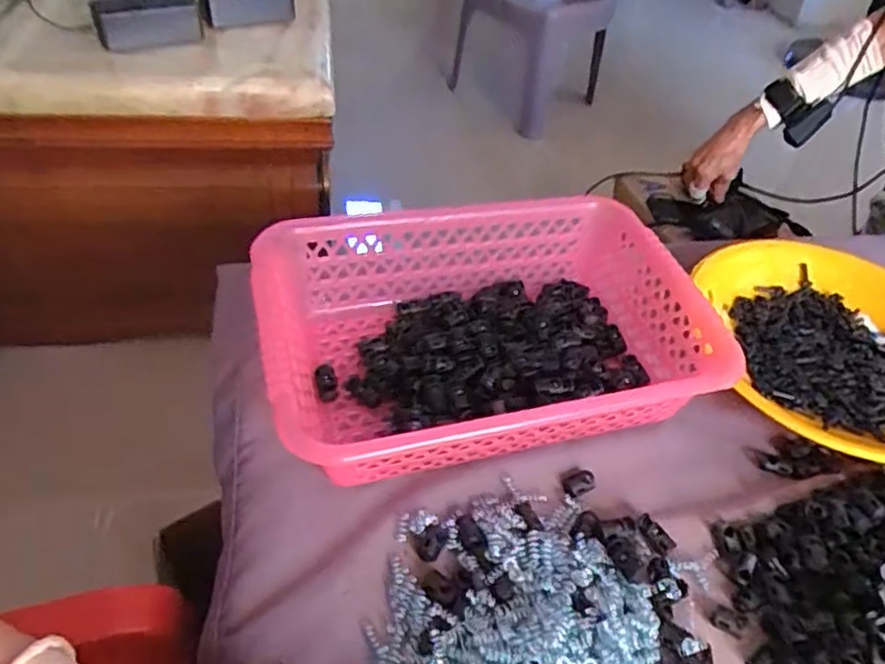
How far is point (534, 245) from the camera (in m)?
0.453
